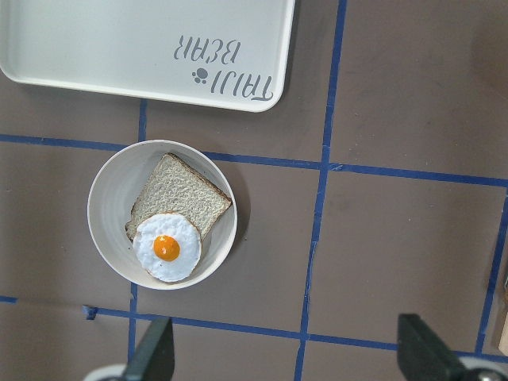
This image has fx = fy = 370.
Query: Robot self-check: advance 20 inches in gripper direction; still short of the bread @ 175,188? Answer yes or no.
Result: no
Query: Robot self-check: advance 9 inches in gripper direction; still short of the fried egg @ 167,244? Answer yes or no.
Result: yes
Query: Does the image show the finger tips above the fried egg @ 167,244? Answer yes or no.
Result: No.
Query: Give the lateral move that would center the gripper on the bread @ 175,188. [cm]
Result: Just about 11.7 centimetres to the left.
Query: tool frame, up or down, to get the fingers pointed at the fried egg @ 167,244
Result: Go down.
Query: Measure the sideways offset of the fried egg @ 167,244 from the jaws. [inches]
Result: I'd say 5.0 inches to the left.
